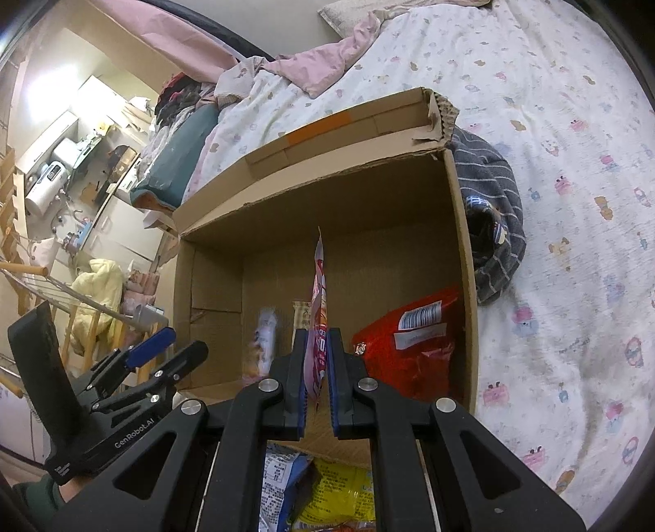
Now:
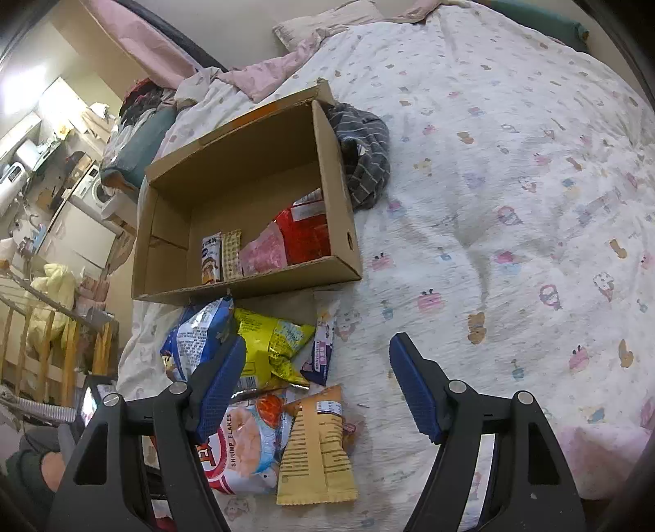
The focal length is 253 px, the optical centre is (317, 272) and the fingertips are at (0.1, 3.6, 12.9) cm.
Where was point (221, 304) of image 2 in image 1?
[298, 458]
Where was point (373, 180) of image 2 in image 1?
[506, 277]
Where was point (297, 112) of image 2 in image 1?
[415, 164]
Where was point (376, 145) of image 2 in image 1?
[513, 219]
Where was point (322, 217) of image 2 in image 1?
[437, 341]
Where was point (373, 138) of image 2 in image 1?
[507, 202]
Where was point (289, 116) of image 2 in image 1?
[400, 168]
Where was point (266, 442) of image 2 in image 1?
out of view
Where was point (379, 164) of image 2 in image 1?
[518, 256]
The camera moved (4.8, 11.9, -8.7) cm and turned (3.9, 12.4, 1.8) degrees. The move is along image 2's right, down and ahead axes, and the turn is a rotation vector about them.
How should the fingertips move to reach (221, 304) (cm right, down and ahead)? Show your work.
Match in image 1: (298, 458)
Lens distortion: too large to triangulate
Depth ≈ 22.0 cm
Right of the camera ≈ -8.8 cm
Down from the camera ≈ 2.9 cm
From the fingertips = (right, down, depth) - fingertips = (-8.8, 2.9, 22.0) - (0.1, 3.6, 12.9) = (-8.9, -0.7, 9.1) cm
Would the fingertips close on that exact spot? no
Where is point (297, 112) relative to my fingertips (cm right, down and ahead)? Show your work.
Match in image 1: (415, 164)
Lens distortion: too large to triangulate
Depth ≈ 23.6 cm
Right of the camera ≈ -2.2 cm
Down from the camera ≈ -17.5 cm
From the fingertips = (right, down, depth) - fingertips = (-2.2, -17.5, 23.6) - (0.1, 3.6, 12.9) = (-2.3, -21.1, 10.7) cm
Would the fingertips close on that exact spot? no
